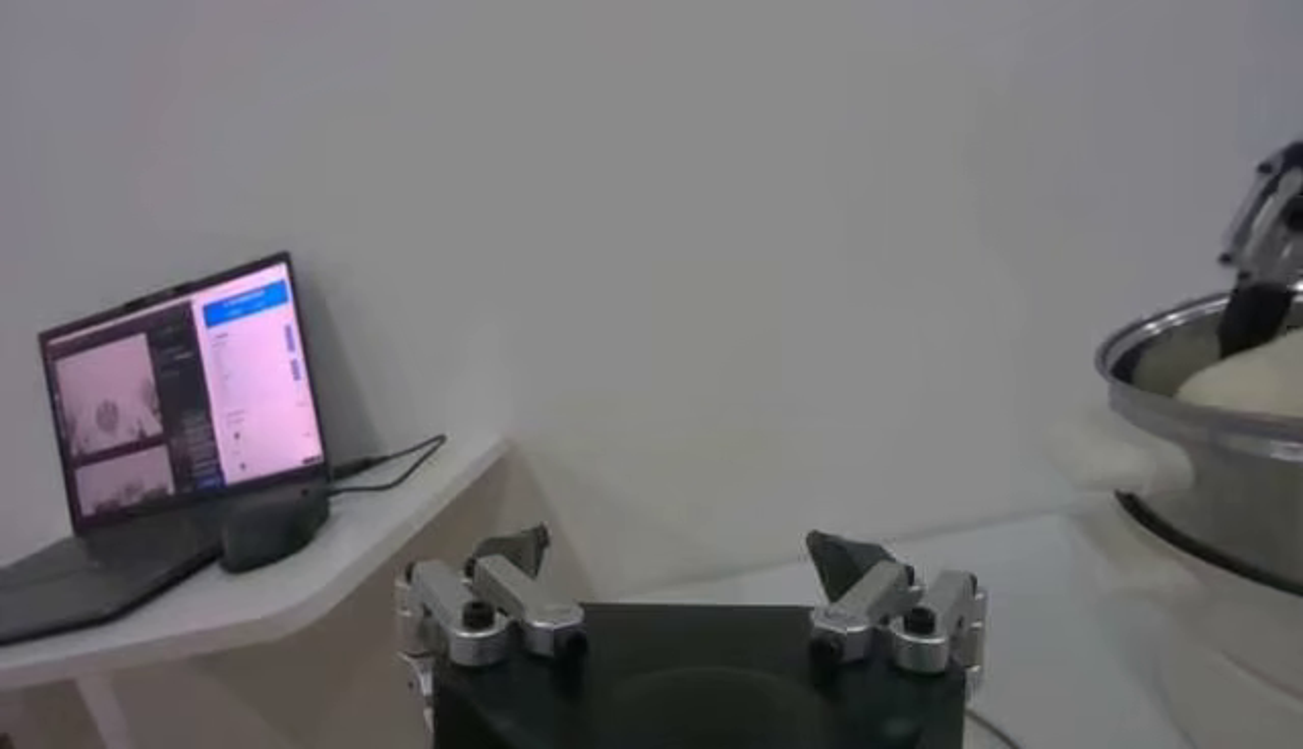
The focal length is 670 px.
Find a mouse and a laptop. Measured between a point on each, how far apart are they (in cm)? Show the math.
Mouse: at (269, 530), depth: about 49.0 cm
Laptop: at (178, 375), depth: about 74.0 cm
Gap in the image plane: about 27.3 cm
Depth gap = 74.0 - 49.0 = 25.0 cm
Total distance = sqrt(gap in the image plane^2 + depth gap^2) = sqrt(27.3^2 + 25.0^2) = 37.0 cm
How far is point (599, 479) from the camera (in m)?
0.705
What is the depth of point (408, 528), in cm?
50.7
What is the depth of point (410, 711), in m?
0.832
